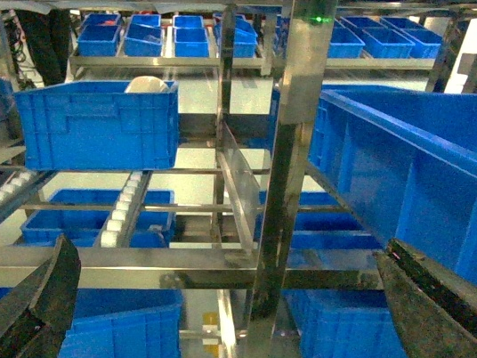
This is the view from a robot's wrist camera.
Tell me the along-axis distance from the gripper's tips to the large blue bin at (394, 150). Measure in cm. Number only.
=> 33.2
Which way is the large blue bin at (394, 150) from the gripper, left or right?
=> right
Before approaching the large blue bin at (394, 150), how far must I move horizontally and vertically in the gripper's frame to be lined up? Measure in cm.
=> 23.6 right / 13.3 down
